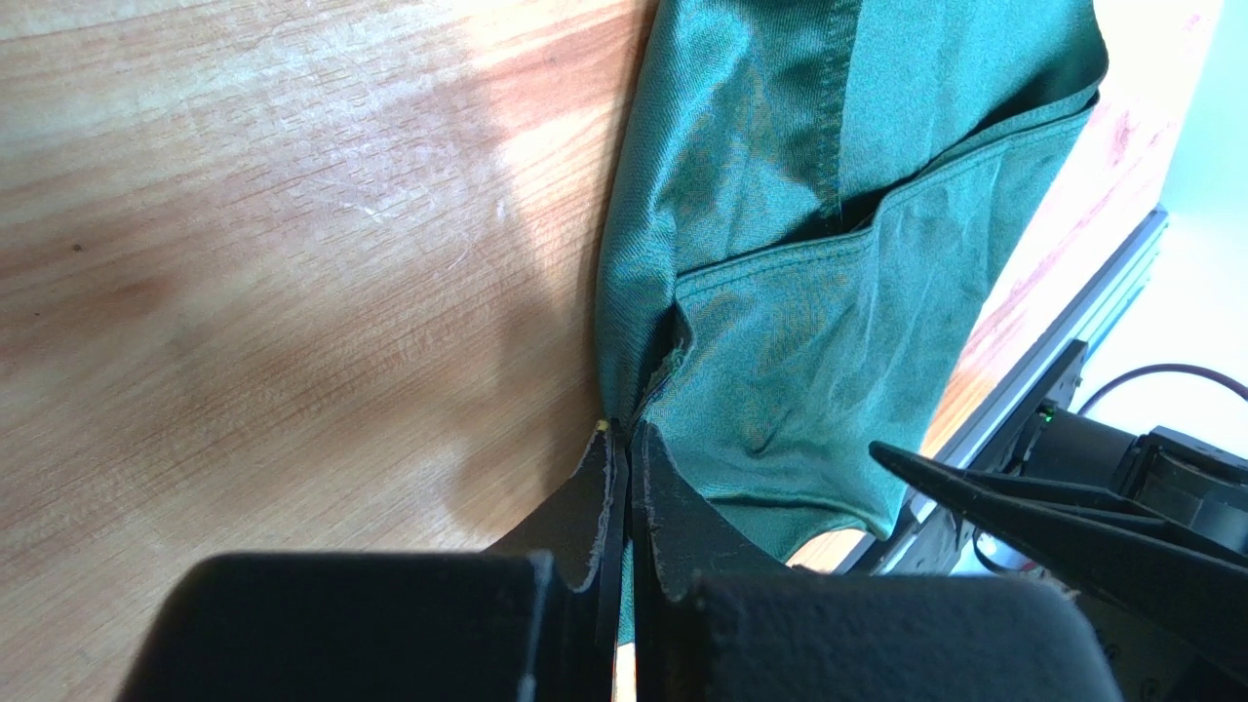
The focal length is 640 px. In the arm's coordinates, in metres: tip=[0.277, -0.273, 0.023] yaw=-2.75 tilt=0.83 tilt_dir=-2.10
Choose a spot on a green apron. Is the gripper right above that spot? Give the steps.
Green apron: pixel (851, 135)
Where the gripper would land: (587, 411)
Offset right in the picture: about 0.099 m
Offset up in the picture: about 0.063 m
Picture right, in the arm's axes = (cos(yaw), sin(yaw)) = (cos(-2.75), sin(-2.75)) = (-0.924, -0.382)
Picture up, in the arm's axes = (-sin(yaw), cos(yaw)) = (0.382, -0.924)
Move = offset right * picture right + offset up * picture up = 0.099 * (-0.924, -0.382) + 0.063 * (0.382, -0.924) = (-0.067, -0.096) m
New position = tip + move = (0.277, -0.273) + (-0.067, -0.096) = (0.210, -0.369) m
Length of the move = sqrt((-0.067)^2 + (-0.096)^2) = 0.117 m
Lined up (within 0.02 m)? 0.117 >= 0.02, so no
